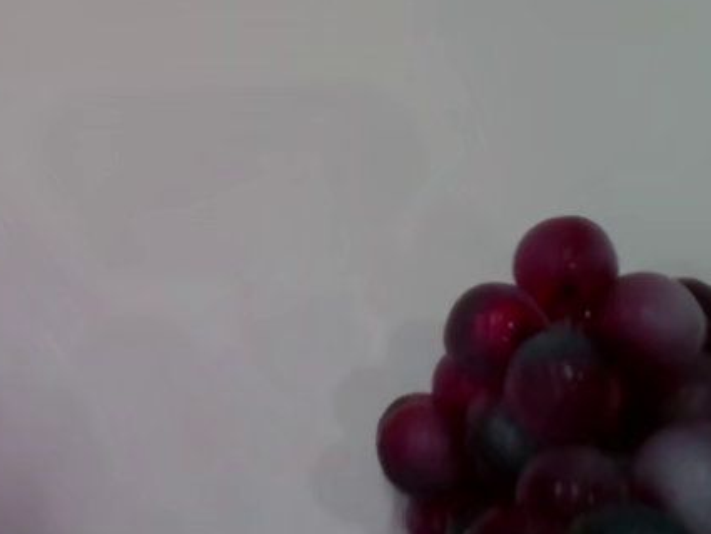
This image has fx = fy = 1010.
In this picture, how far from the camera is pixel (189,252)?

About 26.1 cm.

Measure the straight-line distance from pixel (406,191) to pixel (201,387).

About 7.6 cm.

Which of the two, pixel (346,394) or pixel (648,45), is further from the camera?

Pixel (648,45).

How far is pixel (406,191) from me, looking through this camera?

About 26.8 cm.

How much depth separates pixel (201,387) from pixel (87,25)?

About 7.6 cm.

What depth does the camera see pixel (593,282) at?

About 18.9 cm.

Distance from pixel (346,394) to pixel (648,45)?

About 13.7 cm.

